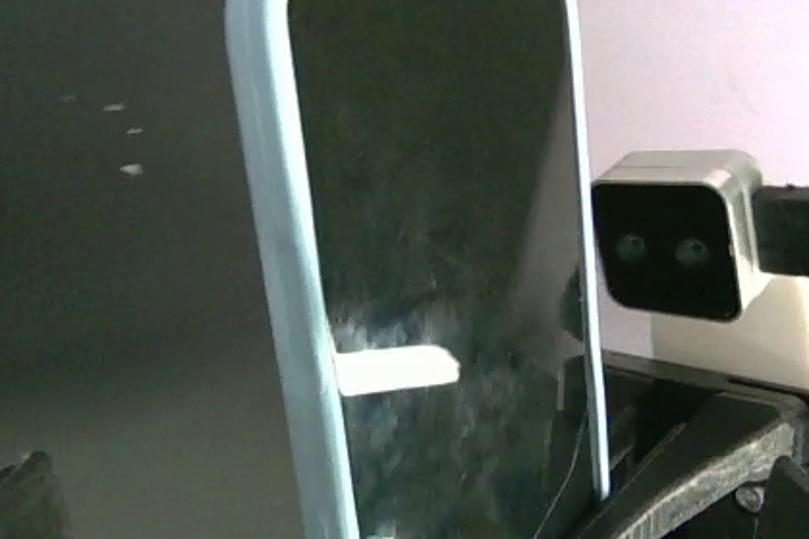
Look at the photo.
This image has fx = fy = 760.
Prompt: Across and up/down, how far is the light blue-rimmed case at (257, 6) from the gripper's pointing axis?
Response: left 2.1cm and up 5.6cm

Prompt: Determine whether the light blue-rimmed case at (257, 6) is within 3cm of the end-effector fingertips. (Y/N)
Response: N

